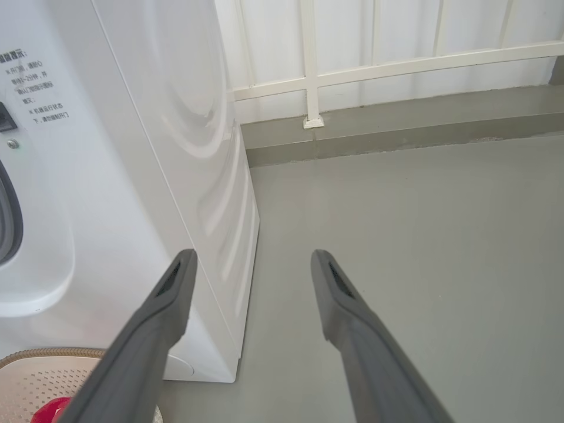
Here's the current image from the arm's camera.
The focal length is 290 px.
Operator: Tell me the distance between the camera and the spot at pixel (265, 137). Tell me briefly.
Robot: 1161 mm or so.
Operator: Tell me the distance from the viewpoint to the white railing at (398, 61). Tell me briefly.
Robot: About 1107 mm from the camera.
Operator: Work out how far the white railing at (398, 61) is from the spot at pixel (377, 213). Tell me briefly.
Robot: Looks like 625 mm.
